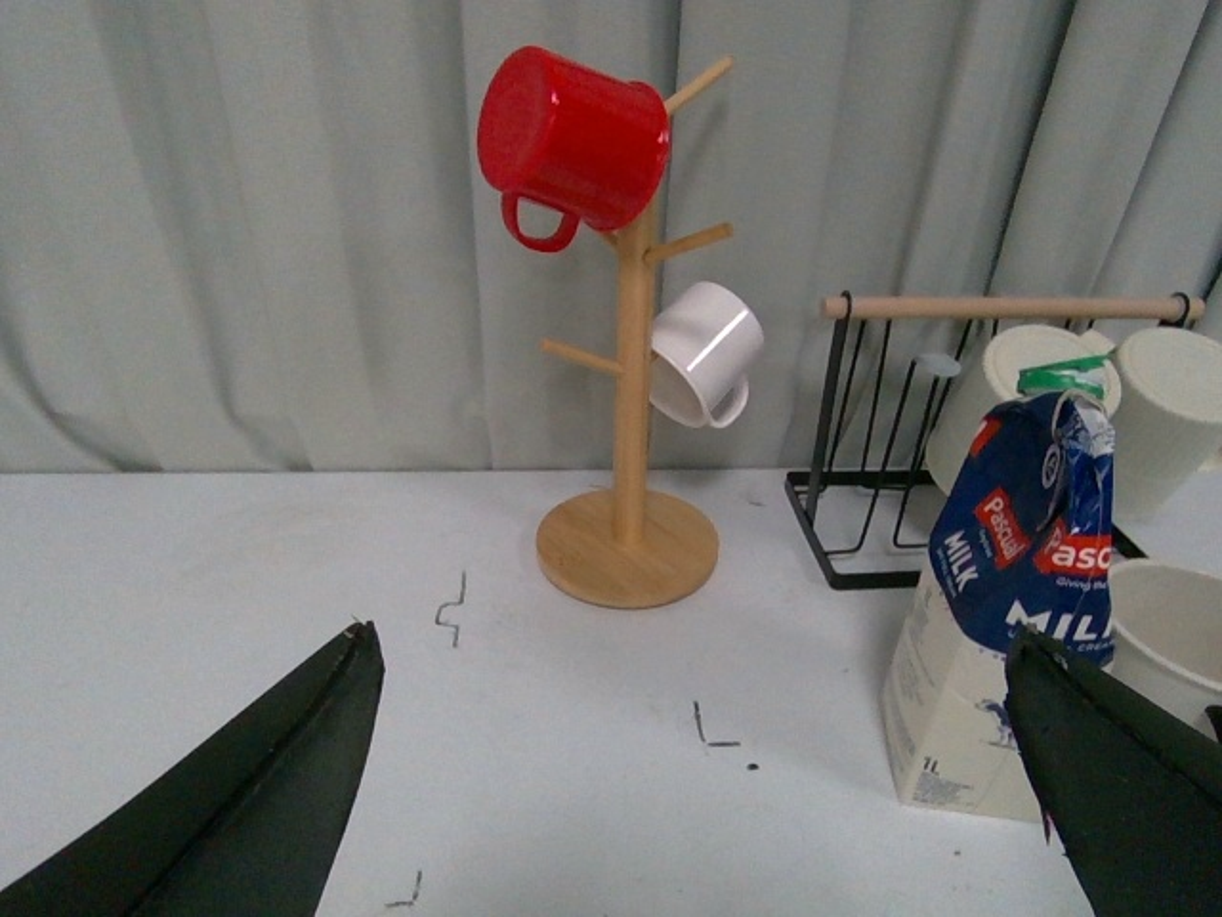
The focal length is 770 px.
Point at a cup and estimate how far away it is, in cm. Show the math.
Pixel: (707, 335)
Edges: (683, 422), (720, 288)
Apparent span = √((720 − 683)² + (422 − 288)²) = 139 px
Real span ≈ 9.0 cm
Depth = focal length × real span / apparent span = 770 × 9.0 / 139 = 49.9 cm
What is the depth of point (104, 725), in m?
0.41
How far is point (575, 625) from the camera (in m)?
0.48
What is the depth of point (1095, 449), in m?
0.27
